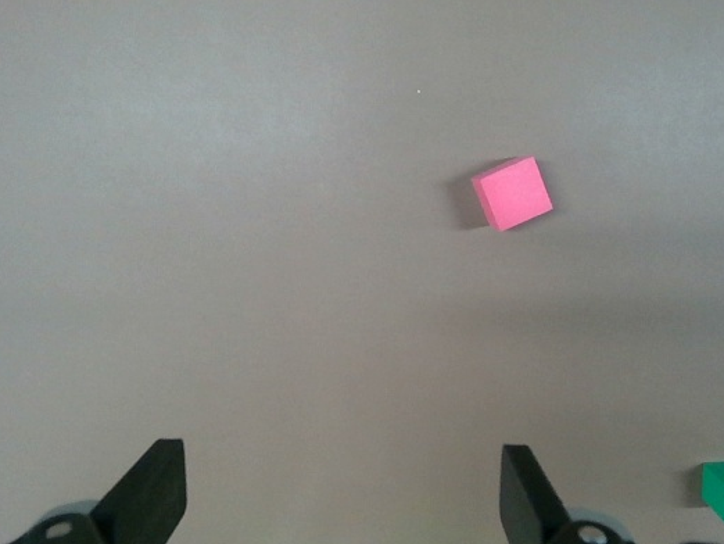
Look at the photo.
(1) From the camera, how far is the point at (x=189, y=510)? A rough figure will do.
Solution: 71 cm
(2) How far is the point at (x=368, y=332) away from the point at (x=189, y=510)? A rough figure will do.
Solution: 34 cm
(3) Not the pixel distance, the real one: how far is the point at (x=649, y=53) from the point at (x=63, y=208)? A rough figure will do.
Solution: 69 cm
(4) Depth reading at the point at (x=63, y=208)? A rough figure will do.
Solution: 64 cm
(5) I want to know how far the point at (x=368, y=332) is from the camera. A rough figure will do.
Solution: 65 cm
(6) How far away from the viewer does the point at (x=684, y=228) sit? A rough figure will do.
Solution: 60 cm
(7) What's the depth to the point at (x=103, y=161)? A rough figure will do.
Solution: 62 cm
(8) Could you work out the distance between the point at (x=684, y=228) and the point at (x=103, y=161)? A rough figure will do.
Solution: 67 cm
